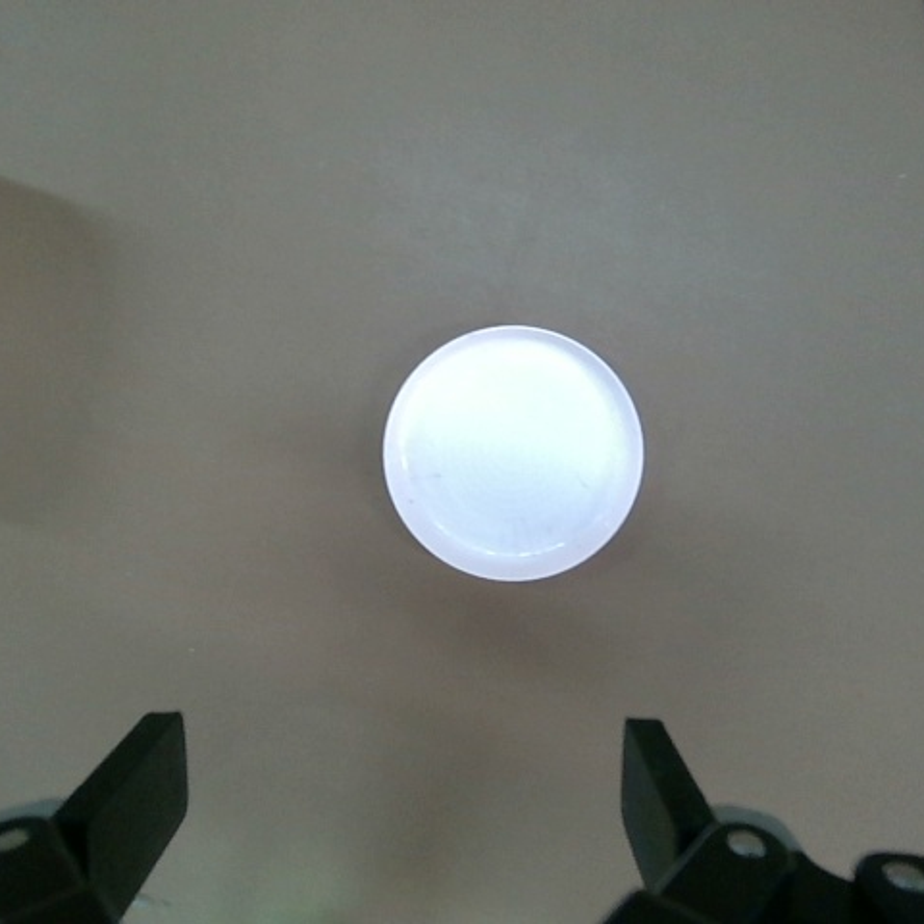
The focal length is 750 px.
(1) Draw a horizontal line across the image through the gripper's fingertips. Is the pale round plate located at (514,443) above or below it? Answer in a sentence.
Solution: In the image, the pale round plate located at (514,443) is above the gripper's fingertips.
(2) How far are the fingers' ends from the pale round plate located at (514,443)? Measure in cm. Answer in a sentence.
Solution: Measured at the fingertips, my distance to the pale round plate located at (514,443) is 39.5 cm.
